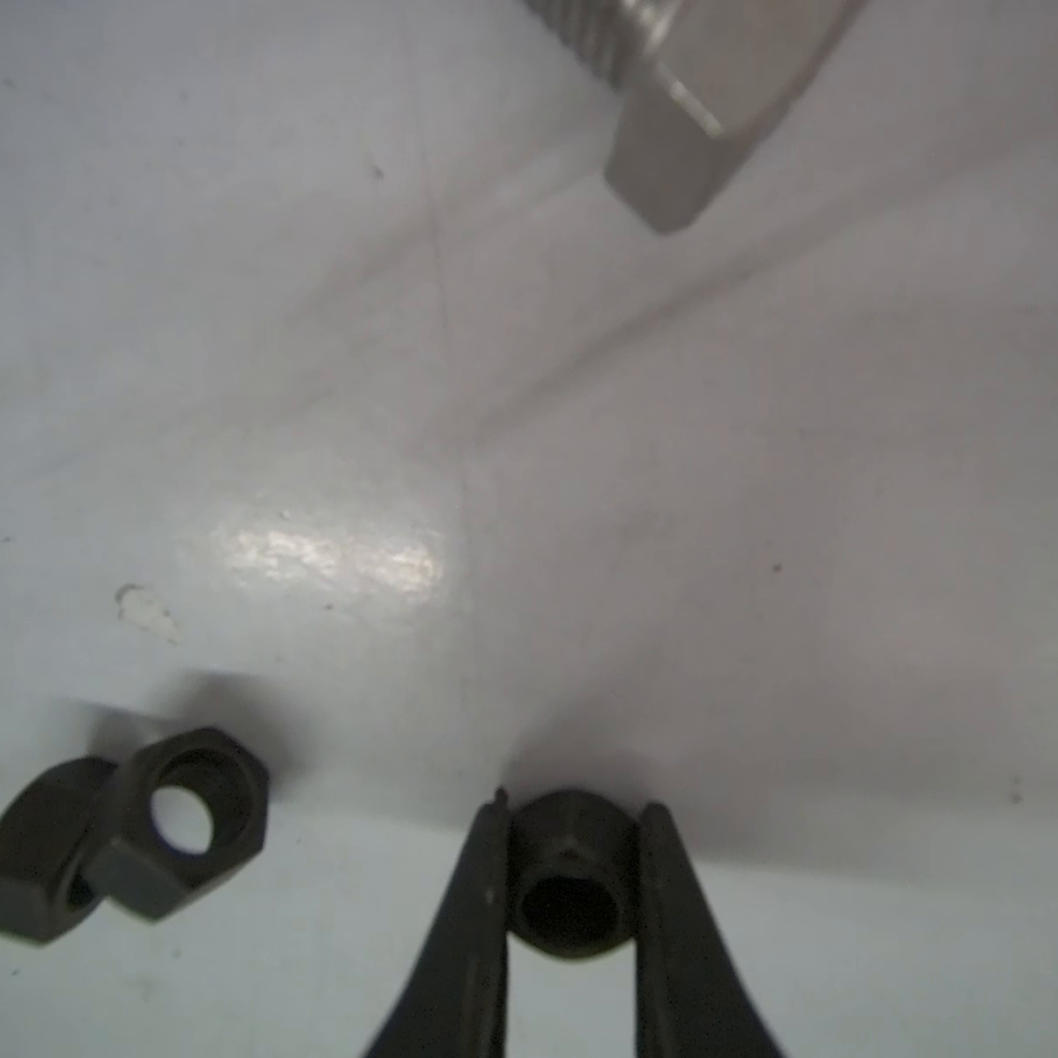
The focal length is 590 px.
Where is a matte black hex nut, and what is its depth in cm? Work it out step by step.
Position in the image: (144, 872)
Endpoints: (127, 760), (222, 881)
Size in the image = sqrt((222 - 127)^2 + (881 - 760)^2) = 154 px
True size: about 2.1 cm
Depth = focal length * true size / size in the image = 590 * 2.1 / 154 = 8.0 cm
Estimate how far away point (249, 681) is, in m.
0.09
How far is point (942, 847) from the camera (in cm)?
9.7
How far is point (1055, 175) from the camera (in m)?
0.06
